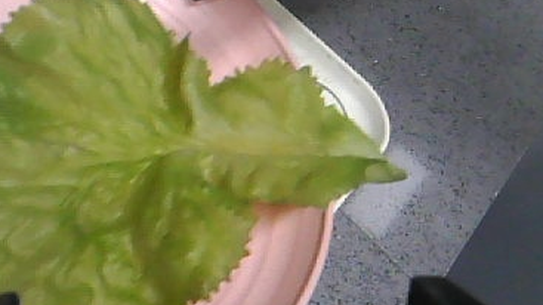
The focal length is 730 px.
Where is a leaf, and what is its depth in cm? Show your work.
Position in the image: (85, 179)
Opposite edges: (14, 12), (206, 297)
Span in pixels = √((206 − 14)² + (297 − 12)²) = 344 px
Actual span ≈ 12.0 cm
Distance from the camera = focal length × actual span ÷ span in pixels = 730 × 12.0 ÷ 344 = 25.5 cm
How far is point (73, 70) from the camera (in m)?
0.27
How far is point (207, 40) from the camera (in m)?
0.32
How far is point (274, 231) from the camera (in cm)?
27.4
